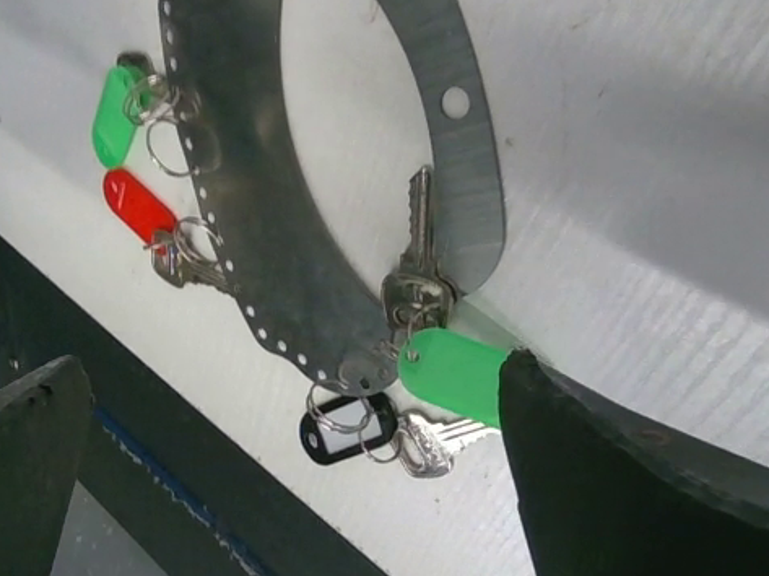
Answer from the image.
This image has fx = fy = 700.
**Question:** Hauling the green tag seen at (447,365) over to the red tag seen at (132,202), which side of the green tag seen at (447,365) is the trailing side, right or left?
**Answer:** right

**Question:** To touch the red tag seen at (132,202) and then the black tag seen at (329,446), should the gripper travel to the right or left?
**Answer:** right

**Question:** If I poke the right side of the green tag seen at (447,365), as seen in the image, does it move closer to the black tag seen at (329,446)?
**Answer:** yes

